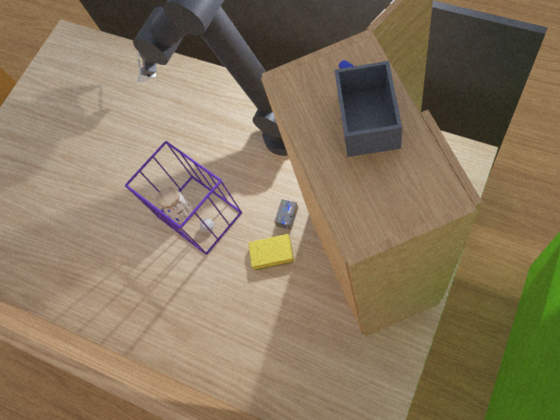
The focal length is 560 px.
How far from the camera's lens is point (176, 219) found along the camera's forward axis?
158.6 centimetres

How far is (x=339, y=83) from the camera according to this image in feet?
2.796

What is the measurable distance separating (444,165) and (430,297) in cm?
52.1

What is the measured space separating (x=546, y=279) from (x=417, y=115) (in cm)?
119.7

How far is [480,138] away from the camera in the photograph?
1.741 m

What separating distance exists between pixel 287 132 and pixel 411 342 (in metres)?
0.727

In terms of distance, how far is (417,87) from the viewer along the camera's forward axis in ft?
4.279

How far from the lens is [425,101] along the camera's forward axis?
1.686m

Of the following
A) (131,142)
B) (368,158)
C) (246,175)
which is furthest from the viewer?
(131,142)

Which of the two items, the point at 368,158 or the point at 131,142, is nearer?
the point at 368,158

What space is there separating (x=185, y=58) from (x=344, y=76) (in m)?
1.087

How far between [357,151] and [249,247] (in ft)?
2.334

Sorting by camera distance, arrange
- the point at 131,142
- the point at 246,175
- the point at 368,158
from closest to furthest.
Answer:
the point at 368,158, the point at 246,175, the point at 131,142

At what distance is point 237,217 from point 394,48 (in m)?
0.703

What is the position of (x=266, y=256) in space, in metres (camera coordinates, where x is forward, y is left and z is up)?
(1.497, 0.036, -0.124)

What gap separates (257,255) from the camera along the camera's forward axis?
1503mm

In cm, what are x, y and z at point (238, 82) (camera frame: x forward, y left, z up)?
(139.0, 10.2, 31.8)

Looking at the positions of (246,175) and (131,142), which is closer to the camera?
(246,175)

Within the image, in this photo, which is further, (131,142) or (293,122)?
(131,142)

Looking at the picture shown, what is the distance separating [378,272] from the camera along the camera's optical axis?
2.956 feet

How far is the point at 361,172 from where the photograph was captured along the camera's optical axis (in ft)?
2.827

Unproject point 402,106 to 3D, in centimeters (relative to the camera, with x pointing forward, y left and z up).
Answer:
(89.3, -20.0, 16.9)

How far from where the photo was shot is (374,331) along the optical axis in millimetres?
1380
